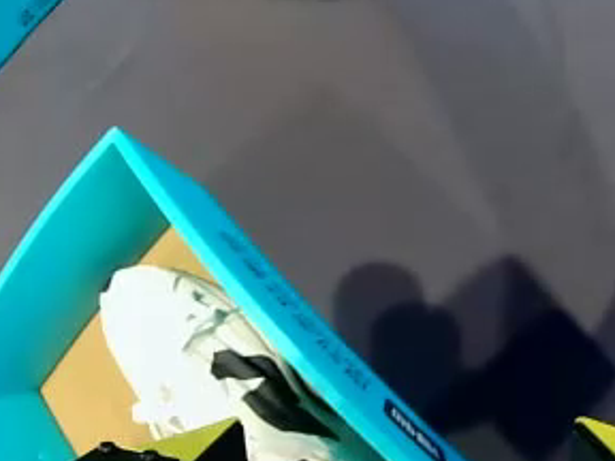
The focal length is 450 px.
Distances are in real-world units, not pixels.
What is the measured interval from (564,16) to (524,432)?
0.40 metres

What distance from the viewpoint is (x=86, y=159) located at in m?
0.27

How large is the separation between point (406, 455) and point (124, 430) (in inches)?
11.35

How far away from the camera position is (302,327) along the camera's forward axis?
0.26 meters

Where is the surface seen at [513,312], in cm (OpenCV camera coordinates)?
(16.0, 6.5, 32.4)

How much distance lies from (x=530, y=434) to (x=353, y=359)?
159mm

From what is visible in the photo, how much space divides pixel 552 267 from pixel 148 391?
1.046ft

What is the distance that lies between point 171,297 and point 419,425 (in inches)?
7.75

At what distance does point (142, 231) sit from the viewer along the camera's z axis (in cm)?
37.0

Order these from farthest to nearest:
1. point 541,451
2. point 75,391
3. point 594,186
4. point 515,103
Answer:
point 75,391 > point 515,103 > point 594,186 > point 541,451

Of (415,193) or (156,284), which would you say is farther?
(415,193)

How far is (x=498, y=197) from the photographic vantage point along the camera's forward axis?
345 mm

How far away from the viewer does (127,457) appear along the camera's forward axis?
3.19 inches

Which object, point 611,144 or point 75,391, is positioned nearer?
point 611,144

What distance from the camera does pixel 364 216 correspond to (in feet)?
1.20

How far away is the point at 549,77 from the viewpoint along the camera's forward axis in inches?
14.01

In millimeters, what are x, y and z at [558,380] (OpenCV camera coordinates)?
(196, 121, 305)

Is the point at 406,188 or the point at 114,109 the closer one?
the point at 406,188

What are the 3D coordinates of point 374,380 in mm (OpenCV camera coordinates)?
(45, 106, 302)

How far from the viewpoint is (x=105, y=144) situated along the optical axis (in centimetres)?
26.8

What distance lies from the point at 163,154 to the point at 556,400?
1.350ft

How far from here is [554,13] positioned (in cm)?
36.8

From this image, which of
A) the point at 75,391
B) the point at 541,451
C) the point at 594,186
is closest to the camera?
the point at 541,451
